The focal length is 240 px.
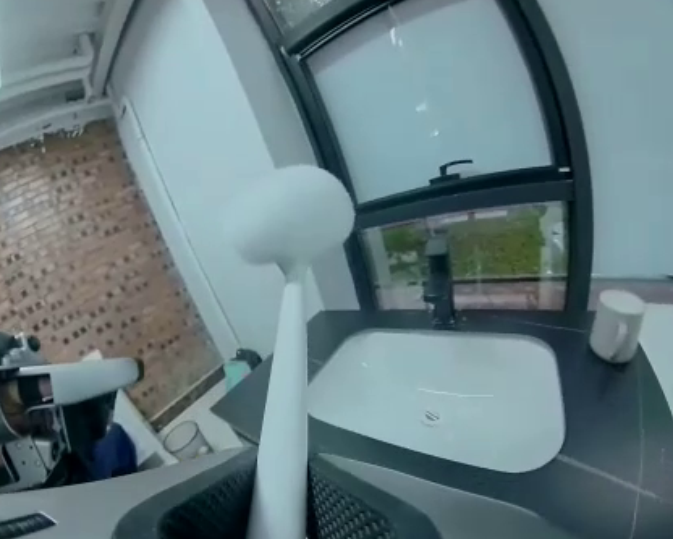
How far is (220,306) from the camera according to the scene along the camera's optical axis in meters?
2.218

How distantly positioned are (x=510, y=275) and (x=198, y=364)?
3.179m

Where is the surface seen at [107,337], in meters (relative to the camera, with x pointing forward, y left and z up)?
(1.741, 2.318, -0.588)

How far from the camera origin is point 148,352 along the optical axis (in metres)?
2.075

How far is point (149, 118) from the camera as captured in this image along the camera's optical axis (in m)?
1.629

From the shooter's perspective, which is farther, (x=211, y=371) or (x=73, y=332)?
(x=211, y=371)

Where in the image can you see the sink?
(448, 397)

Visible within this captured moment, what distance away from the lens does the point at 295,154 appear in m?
1.249

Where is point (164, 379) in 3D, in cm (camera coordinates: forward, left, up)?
(215.6, 197.6, -121.5)

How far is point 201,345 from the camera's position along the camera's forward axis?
263.7 cm

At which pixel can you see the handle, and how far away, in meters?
(450,172), 1.209 meters

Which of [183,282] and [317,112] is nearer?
[317,112]

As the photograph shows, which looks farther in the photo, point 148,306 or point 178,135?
point 148,306

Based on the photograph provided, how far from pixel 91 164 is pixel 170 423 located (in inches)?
125.08

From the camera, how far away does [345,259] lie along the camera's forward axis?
1507 mm

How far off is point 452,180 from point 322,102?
0.824 metres

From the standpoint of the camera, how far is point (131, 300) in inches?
80.24

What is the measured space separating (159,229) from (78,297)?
117.9 cm

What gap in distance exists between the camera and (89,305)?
165.8cm
